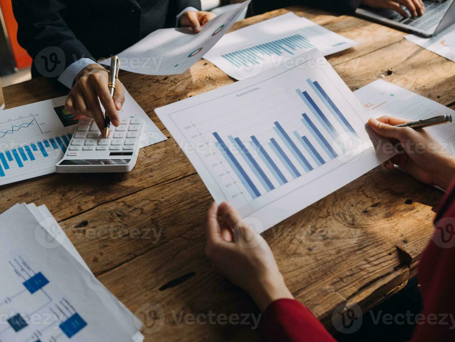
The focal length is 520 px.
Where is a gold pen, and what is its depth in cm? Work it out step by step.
Location: (111, 88)
Endpoints: (105, 136), (115, 55)
Size in pixels = sqrt((115 - 105)**2 + (136 - 55)**2) = 82 px
Actual size ~ 12.9 cm
Depth = focal length * actual size / size in pixels = 520 * 12.9 / 82 = 81.8 cm
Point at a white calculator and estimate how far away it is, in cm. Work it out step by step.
Location: (102, 148)
Endpoints: (55, 165), (139, 136)
Size in pixels = sqrt((139 - 55)**2 + (165 - 136)**2) = 89 px
Actual size ~ 12.9 cm
Depth = focal length * actual size / size in pixels = 520 * 12.9 / 89 = 75.4 cm
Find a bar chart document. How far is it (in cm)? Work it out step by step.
Location: (277, 138)
Endpoints: (180, 144), (389, 143)
Size in pixels = sqrt((389 - 180)**2 + (144 - 143)**2) = 209 px
Actual size ~ 29.0 cm
Depth = focal length * actual size / size in pixels = 520 * 29.0 / 209 = 72.2 cm
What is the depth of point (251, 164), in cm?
69.8
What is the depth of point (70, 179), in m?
0.735
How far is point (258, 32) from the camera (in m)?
1.110
